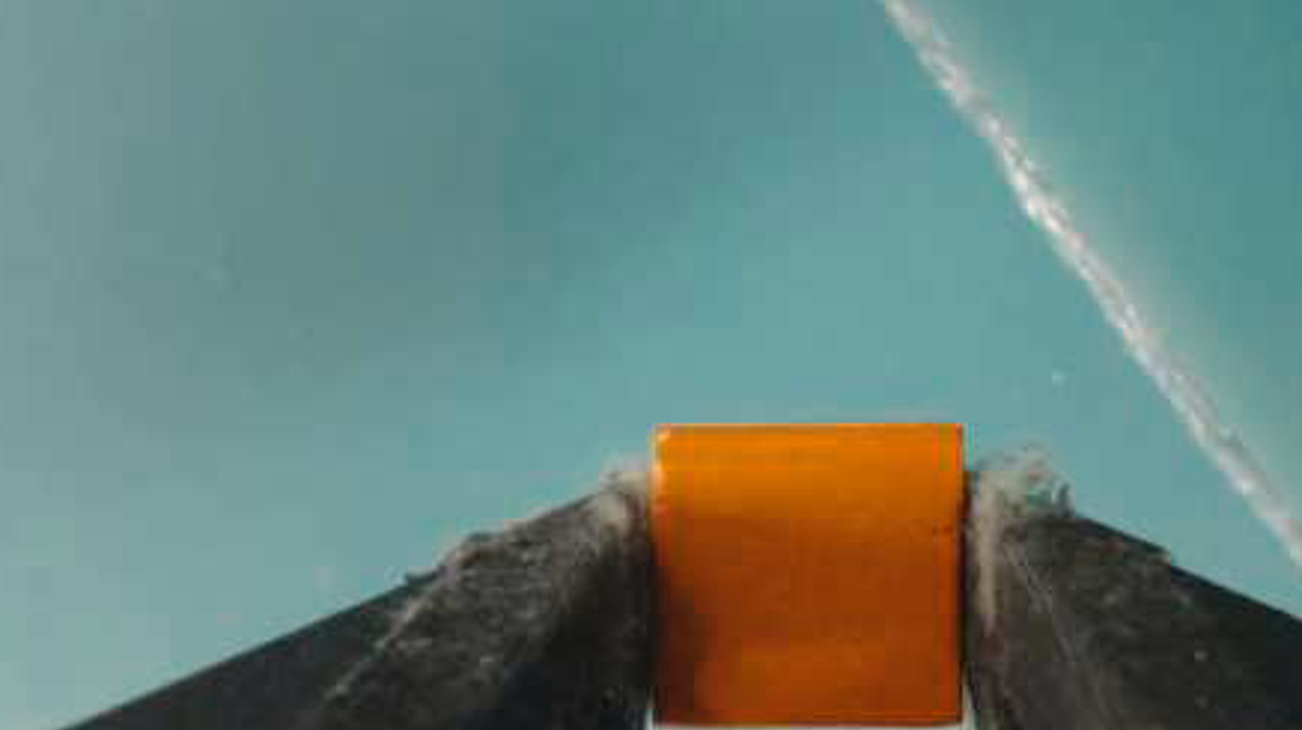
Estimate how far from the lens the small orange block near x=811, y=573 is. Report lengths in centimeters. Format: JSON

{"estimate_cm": 14.2}

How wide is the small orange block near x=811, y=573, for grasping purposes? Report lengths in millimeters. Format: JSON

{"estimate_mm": 22}

